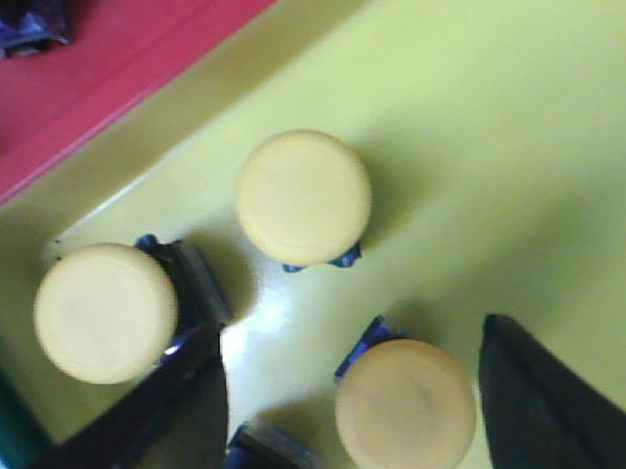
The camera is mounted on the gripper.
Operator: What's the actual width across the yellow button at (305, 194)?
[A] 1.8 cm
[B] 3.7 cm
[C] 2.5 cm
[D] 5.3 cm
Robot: B
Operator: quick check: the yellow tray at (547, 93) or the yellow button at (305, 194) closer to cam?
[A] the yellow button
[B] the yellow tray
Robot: A
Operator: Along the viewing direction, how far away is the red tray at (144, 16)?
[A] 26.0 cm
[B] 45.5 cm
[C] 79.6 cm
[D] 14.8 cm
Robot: A
